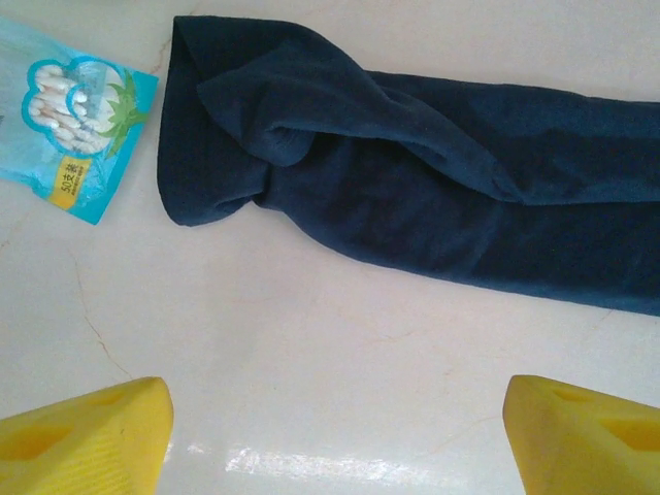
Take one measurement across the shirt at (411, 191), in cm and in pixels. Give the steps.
True size ≈ 13.0 cm
Edge pixels: (396, 267), (435, 78)
Size in the image = √((435 - 396)² + (267 - 78)²) = 193 px
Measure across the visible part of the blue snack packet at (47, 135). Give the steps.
True size ≈ 8.0 cm
Edge pixels: (28, 185), (80, 53)
Size in the image = √((80 - 28)² + (185 - 53)²) = 142 px
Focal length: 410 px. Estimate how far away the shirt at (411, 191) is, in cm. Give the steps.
Depth = focal length × true size / size in the image = 410 × 13.0 / 193 = 27.6 cm
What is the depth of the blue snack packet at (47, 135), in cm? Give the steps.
Depth = focal length × true size / size in the image = 410 × 8.0 / 142 = 23.1 cm
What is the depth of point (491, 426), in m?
0.297
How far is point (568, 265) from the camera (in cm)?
29.2
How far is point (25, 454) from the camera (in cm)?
6.5
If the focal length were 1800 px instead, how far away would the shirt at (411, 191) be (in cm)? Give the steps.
Depth = focal length × true size / size in the image = 1800 × 13.0 / 193 = 121.2 cm
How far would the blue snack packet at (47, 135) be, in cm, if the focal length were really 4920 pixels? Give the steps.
Depth = focal length × true size / size in the image = 4920 × 8.0 / 142 = 277.2 cm
